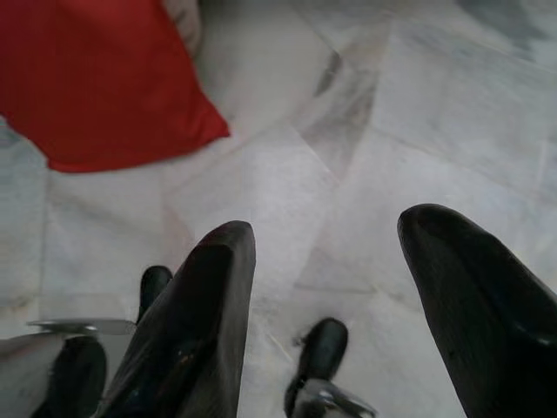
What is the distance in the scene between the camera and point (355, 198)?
0.658 metres

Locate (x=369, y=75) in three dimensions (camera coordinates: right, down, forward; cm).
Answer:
(17.5, -25.8, 67.8)

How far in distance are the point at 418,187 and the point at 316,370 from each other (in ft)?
1.230

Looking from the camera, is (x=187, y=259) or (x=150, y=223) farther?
(x=150, y=223)

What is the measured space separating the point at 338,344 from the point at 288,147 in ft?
1.218

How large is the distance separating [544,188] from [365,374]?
46.5cm

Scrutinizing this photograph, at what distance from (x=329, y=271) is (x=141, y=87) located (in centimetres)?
43.9

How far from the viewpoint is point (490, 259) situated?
6.7cm

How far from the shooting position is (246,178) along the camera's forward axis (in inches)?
26.82

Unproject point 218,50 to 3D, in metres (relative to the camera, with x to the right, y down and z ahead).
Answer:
(-0.129, -0.335, 0.738)

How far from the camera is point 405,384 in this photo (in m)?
0.619

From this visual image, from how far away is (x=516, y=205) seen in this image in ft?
2.064

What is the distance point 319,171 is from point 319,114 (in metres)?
0.114

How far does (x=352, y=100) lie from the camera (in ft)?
2.217

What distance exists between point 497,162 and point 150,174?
0.664 metres

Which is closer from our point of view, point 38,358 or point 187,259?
point 187,259

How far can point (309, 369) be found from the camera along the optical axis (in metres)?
0.606

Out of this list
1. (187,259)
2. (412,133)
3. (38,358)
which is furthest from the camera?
(412,133)

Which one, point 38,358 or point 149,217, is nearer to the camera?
point 38,358

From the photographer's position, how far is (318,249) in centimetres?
65.5

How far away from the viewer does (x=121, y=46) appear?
17.67 inches

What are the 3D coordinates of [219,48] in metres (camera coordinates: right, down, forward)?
(-0.128, -0.340, 0.740)

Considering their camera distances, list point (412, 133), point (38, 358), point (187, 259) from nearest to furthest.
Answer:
point (187, 259) < point (38, 358) < point (412, 133)
